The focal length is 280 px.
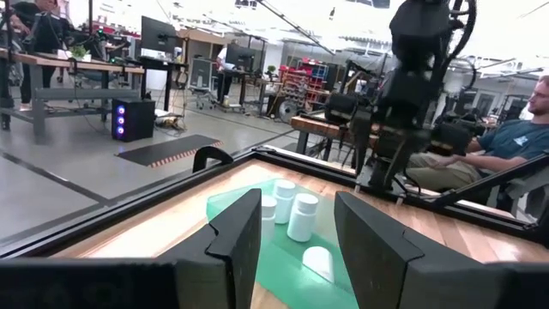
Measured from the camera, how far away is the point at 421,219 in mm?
642

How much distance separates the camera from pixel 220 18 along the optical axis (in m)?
5.297

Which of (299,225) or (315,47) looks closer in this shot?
(299,225)

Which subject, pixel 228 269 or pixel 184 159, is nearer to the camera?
pixel 228 269

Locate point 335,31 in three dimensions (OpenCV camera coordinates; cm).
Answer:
(104.5, -220.6, 486.7)

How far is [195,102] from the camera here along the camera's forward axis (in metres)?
5.827

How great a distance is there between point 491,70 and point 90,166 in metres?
5.434

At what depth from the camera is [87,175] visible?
2357 millimetres

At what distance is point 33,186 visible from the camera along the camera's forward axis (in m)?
2.056

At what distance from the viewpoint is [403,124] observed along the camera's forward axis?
0.366 metres

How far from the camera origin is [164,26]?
3728mm

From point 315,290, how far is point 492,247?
48.3cm

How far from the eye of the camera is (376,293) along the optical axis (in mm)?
71

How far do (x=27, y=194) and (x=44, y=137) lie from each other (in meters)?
1.455

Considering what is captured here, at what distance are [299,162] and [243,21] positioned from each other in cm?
515.2

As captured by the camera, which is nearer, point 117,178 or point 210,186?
point 210,186

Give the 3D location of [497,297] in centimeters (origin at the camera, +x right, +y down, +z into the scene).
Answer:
(2.9, 1.8, 3.6)
